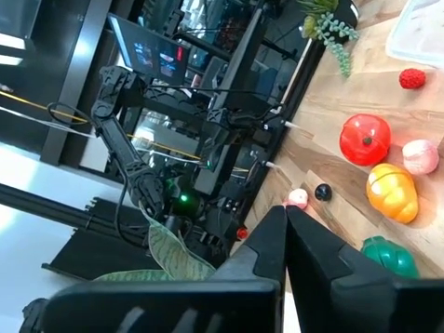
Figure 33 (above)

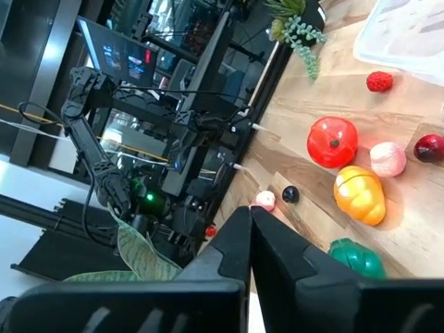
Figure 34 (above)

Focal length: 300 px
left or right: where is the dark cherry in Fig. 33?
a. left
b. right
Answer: b. right
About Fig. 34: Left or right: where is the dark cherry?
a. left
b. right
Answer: b. right
